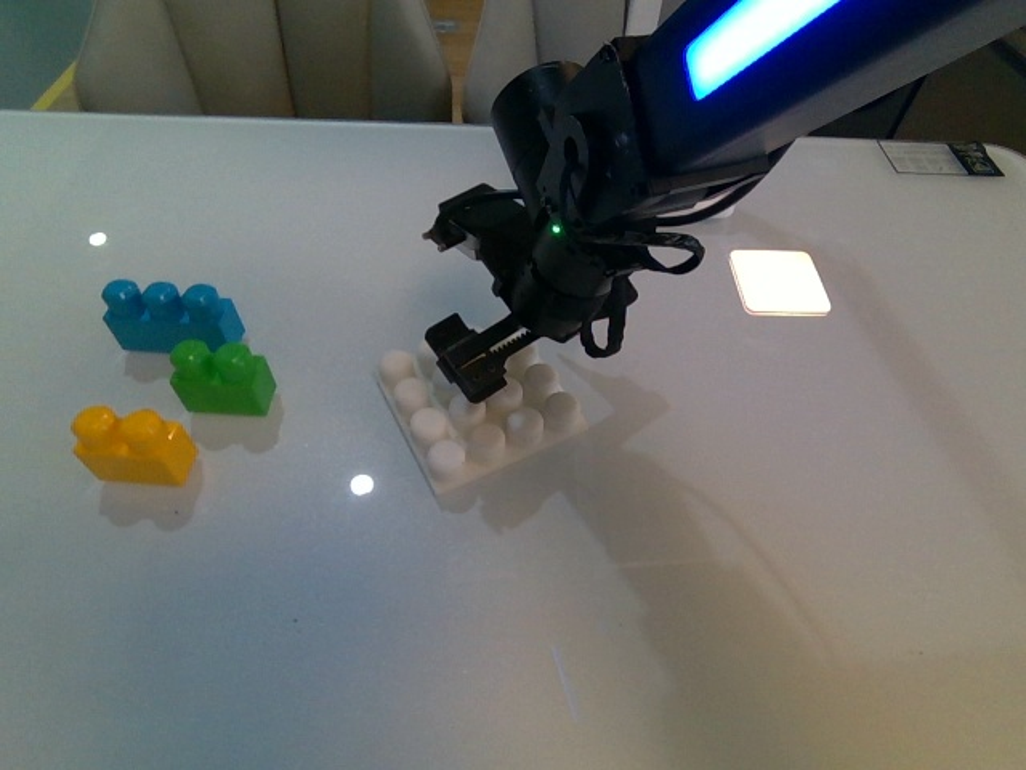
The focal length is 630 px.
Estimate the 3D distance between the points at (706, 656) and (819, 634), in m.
0.076
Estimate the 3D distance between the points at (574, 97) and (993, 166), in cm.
77.1
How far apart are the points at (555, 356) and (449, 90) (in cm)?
49.4
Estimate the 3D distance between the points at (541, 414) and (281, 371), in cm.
22.1
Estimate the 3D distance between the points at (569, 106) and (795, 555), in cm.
34.6
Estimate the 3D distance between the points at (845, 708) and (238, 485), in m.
0.431
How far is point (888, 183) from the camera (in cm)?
81.9
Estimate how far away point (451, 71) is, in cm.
83.5
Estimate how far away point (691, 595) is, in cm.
43.0
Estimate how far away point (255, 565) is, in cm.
43.0
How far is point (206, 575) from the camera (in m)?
0.429
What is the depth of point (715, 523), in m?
0.461
